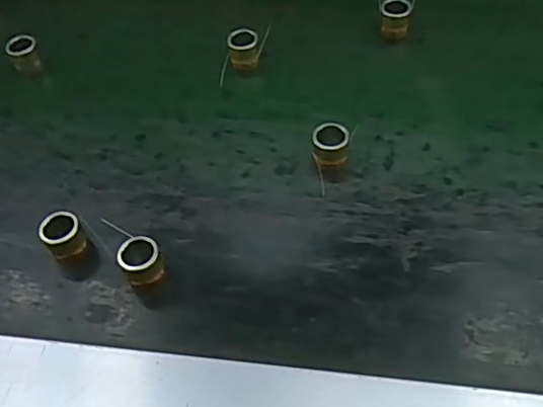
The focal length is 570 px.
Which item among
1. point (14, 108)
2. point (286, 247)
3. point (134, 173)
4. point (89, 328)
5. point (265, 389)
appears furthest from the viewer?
point (14, 108)

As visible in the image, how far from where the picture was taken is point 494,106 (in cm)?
34.1

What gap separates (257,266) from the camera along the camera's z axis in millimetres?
291

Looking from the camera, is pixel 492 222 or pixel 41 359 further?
pixel 492 222

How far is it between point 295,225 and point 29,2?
0.912 ft

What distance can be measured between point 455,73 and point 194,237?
195mm

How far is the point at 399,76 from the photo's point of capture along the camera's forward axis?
0.363 meters

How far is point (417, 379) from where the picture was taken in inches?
9.61

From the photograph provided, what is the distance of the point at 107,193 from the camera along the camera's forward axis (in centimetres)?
32.5

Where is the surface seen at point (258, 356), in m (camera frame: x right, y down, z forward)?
(-0.006, 0.070, 0.258)

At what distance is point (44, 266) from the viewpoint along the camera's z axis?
0.293 m

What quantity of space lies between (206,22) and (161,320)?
227mm

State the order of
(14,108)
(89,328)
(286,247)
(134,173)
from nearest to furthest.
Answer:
(89,328) < (286,247) < (134,173) < (14,108)

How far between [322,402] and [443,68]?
0.750ft

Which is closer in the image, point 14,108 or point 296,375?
point 296,375

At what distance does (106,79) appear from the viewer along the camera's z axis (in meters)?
0.384

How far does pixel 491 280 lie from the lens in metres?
0.271

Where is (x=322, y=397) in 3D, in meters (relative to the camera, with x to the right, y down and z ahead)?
(0.022, 0.082, 0.240)

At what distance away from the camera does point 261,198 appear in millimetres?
317

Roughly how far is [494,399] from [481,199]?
4.34 inches

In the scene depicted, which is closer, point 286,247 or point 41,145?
point 286,247

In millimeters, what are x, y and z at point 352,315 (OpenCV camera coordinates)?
(38, 53, 269)

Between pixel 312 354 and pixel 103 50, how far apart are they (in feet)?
0.862
